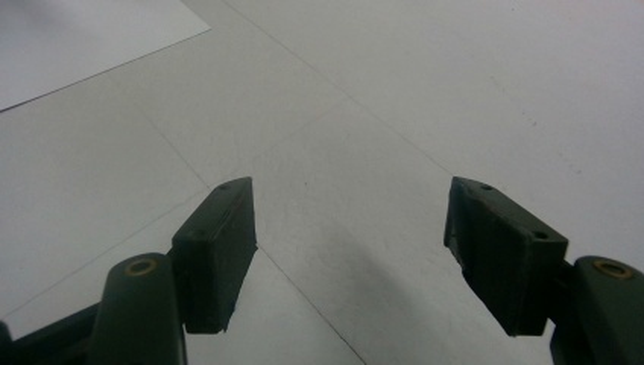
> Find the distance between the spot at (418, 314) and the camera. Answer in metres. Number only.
0.126
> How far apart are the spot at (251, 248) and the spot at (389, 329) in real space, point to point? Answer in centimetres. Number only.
6.3
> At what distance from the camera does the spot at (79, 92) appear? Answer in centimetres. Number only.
16.6
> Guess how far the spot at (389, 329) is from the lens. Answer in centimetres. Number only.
12.2
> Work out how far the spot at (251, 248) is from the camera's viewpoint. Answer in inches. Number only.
3.8
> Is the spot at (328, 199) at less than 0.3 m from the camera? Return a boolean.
true
